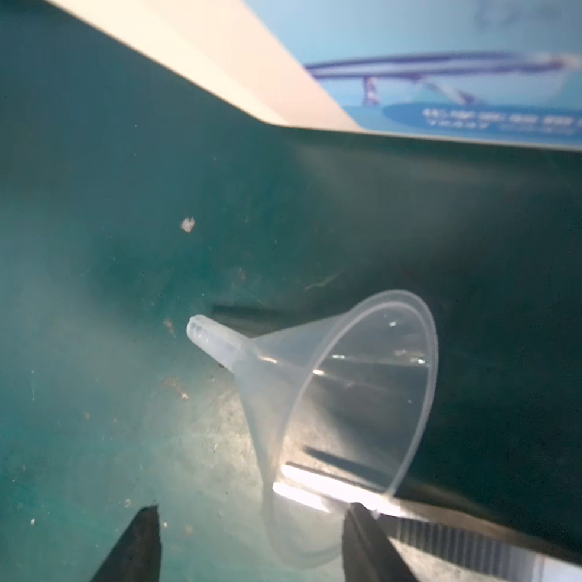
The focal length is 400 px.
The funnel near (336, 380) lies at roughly thirteen centimetres from the camera.
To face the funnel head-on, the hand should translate three centimetres to the right and one centimetre up.
